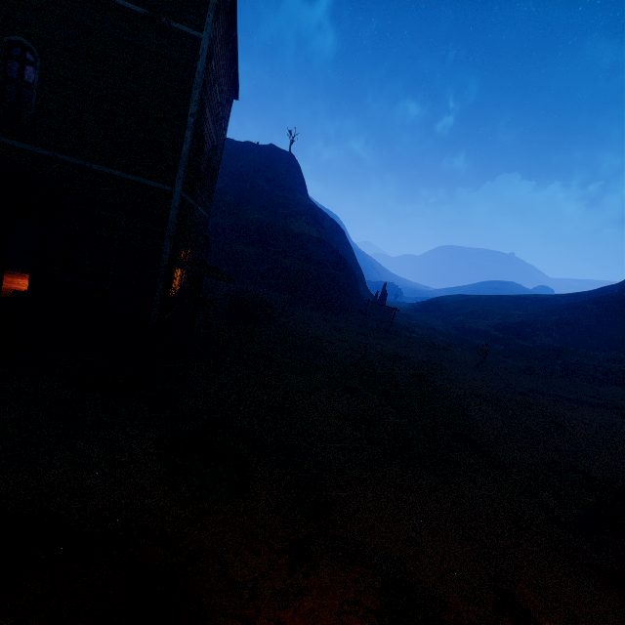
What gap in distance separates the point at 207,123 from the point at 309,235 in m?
23.4

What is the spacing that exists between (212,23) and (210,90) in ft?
6.01

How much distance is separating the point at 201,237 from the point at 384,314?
56.7 feet

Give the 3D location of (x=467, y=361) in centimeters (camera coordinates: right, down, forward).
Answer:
(1137, 362, 2295)

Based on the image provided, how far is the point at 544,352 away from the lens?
2930 cm

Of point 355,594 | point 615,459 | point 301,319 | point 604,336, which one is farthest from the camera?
point 604,336

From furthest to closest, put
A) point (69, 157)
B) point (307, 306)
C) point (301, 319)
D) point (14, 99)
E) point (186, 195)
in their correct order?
1. point (307, 306)
2. point (301, 319)
3. point (14, 99)
4. point (186, 195)
5. point (69, 157)

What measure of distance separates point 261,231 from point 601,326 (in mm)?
36244

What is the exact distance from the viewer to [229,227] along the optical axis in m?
31.9

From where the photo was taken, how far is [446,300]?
61.8 meters

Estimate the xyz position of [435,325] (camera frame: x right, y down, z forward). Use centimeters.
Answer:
(1734, 187, 4422)

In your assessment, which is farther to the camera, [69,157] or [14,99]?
[14,99]

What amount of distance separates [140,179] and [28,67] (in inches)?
411

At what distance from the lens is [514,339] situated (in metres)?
33.2

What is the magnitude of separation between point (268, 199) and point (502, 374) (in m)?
32.5

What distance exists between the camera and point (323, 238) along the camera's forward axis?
3609 centimetres

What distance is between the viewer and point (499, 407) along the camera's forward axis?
1387cm

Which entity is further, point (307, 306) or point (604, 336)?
point (604, 336)

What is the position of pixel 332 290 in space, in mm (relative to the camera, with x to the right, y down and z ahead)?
(1946, -2136, 30375)

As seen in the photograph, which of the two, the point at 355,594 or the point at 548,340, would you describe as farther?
the point at 548,340

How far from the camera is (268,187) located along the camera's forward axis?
148 ft

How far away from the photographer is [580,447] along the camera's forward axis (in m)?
11.7

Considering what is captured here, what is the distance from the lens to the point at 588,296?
148ft
